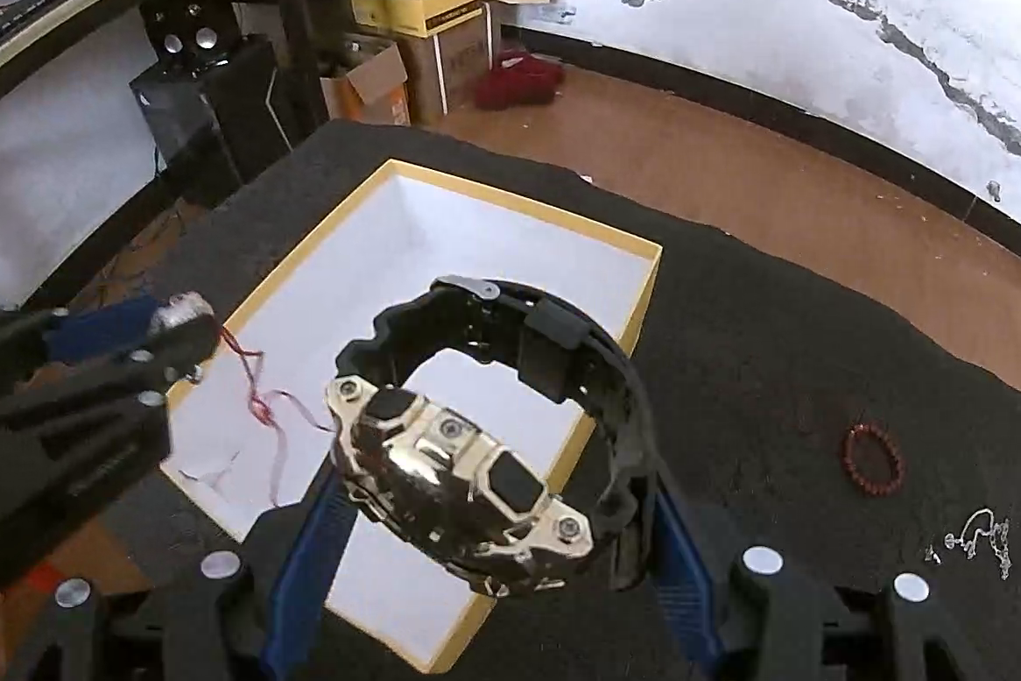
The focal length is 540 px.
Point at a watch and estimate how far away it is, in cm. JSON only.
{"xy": [419, 468], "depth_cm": 8.2}
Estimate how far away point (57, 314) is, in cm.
15.8
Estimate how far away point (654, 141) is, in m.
1.390
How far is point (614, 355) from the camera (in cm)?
11.0
